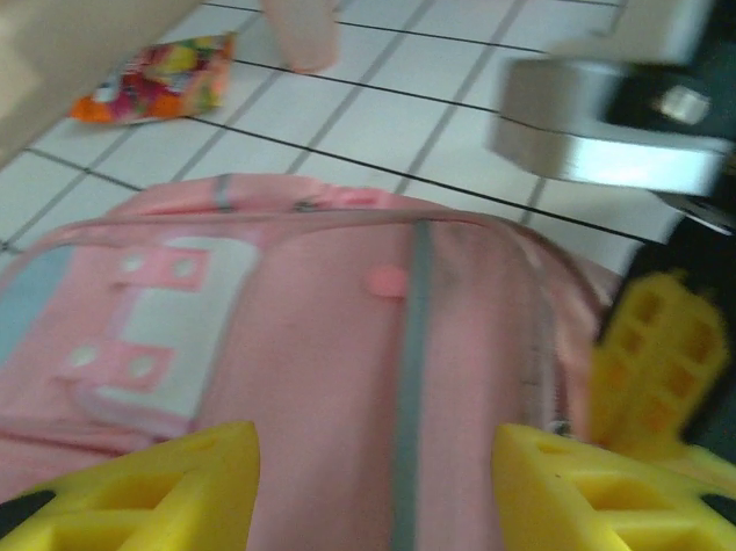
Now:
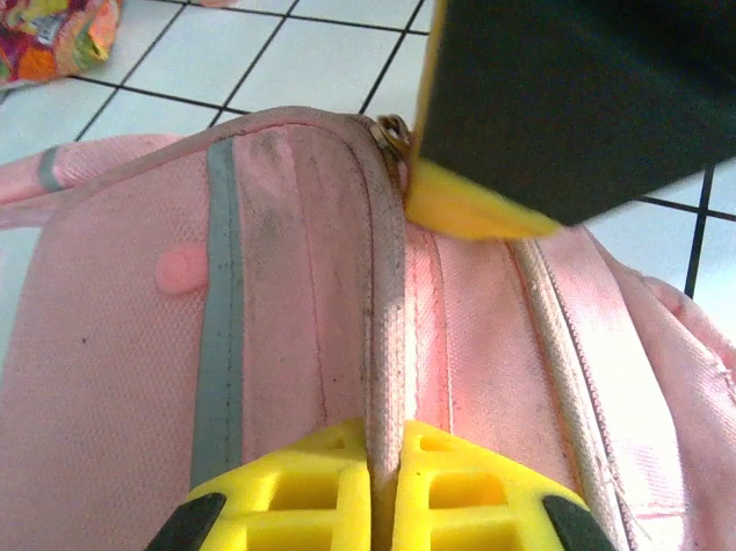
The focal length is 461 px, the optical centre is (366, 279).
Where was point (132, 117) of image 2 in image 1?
[235, 151]
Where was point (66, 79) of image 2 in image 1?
[182, 119]
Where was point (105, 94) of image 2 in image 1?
[213, 132]
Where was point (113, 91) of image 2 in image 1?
[220, 130]
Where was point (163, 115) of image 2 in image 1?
[260, 151]
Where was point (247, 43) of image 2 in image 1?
[329, 103]
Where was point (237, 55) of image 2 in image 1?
[320, 111]
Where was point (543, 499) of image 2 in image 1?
on the gripper
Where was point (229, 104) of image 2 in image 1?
[314, 147]
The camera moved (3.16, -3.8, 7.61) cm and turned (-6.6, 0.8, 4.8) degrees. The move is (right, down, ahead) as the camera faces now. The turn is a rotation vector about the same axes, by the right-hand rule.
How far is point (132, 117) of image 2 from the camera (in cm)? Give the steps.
Same point in image 1: (235, 151)
Lens distortion: small
With the camera's turn undone = (235, 151) rotated by (6.6, -0.8, -4.8) degrees = (210, 103)
Disparity in x = 210 − 132 = 78 px
Pixels from centre = 210 − 366 = -156 px
Depth = (focal length × move right − pixels from centre × move ahead) / disparity = (461 × 3.16 − (-156) × 7.61) / 78 = (1456.76 − (-1187.16)) / 78 = 2643.92 / 78 = 33.9 cm
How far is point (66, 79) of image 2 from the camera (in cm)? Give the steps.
Same point in image 1: (182, 119)
Lens distortion: small
With the camera's turn undone = (182, 119) rotated by (6.6, -0.8, -4.8) degrees = (150, 73)
Disparity in x = 150 − 66 = 84 px
Pixels from centre = 150 − 366 = -216 px
Depth = (focal length × move right − pixels from centre × move ahead) / disparity = (461 × 3.16 − (-216) × 7.61) / 84 = (1456.76 − (-1643.76)) / 84 = 3100.52 / 84 = 36.9 cm
